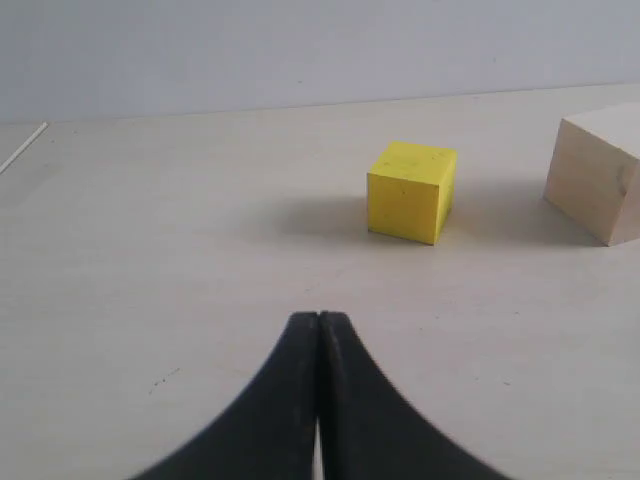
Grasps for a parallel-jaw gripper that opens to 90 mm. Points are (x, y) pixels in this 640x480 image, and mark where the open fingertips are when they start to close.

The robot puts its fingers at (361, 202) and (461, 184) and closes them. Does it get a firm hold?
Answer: Yes

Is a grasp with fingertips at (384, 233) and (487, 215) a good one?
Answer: No

